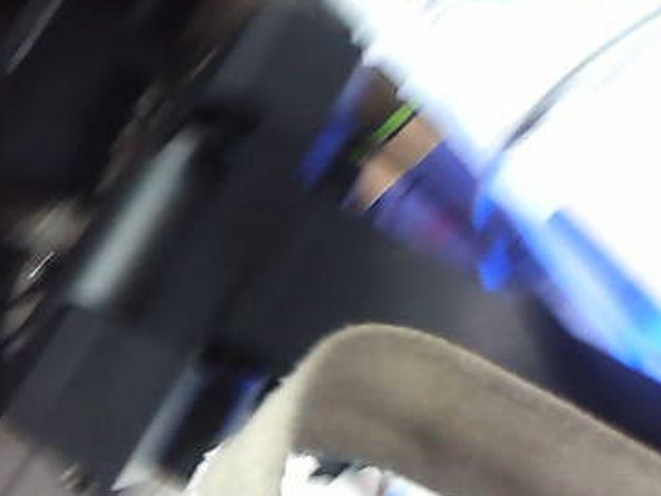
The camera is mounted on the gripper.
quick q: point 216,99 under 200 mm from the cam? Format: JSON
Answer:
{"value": true}
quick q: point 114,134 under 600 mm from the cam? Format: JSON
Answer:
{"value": false}
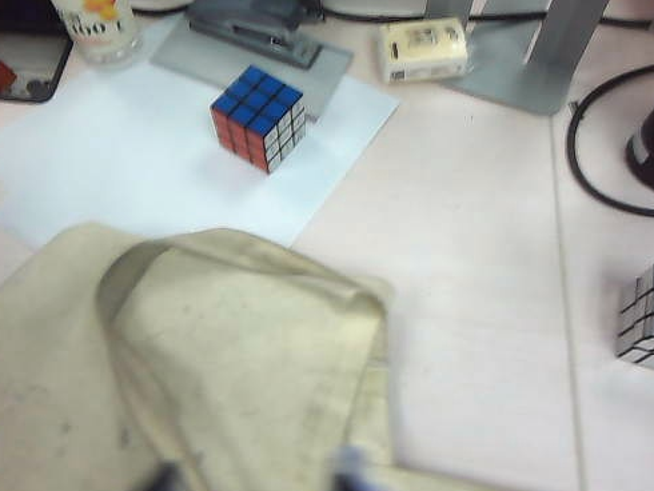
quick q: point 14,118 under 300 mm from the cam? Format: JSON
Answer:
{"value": false}
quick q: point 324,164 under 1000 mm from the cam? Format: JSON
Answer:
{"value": true}
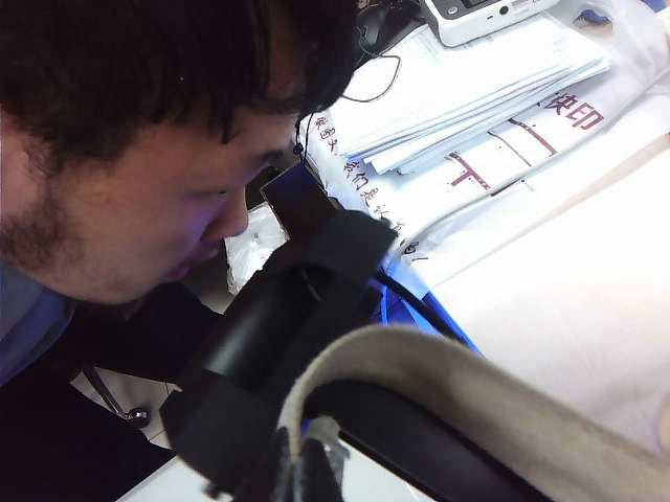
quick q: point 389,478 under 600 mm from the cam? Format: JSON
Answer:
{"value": true}
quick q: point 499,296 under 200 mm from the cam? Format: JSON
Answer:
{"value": false}
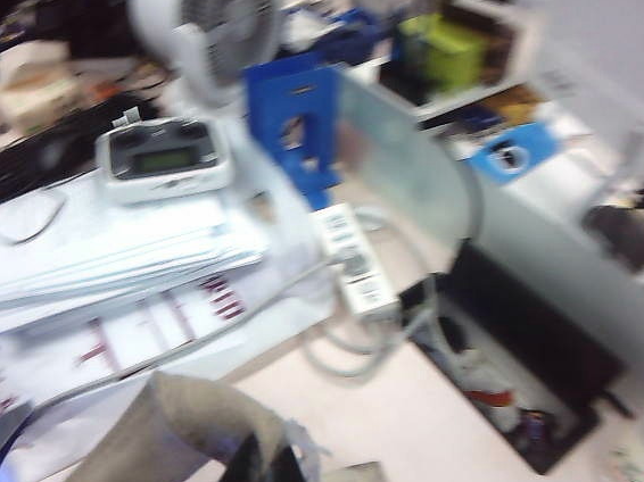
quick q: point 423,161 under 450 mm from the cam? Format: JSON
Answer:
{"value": false}
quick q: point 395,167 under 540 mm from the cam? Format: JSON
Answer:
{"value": false}
